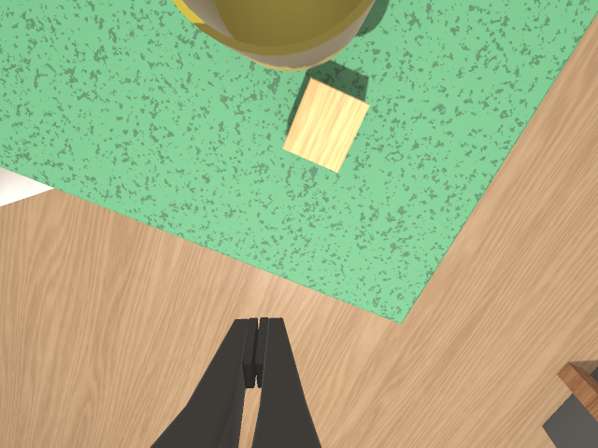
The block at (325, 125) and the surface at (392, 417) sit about 148.7 cm from each other.
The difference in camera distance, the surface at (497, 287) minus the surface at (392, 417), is -22.1 cm.
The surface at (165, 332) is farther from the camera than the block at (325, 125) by 110.7 cm.
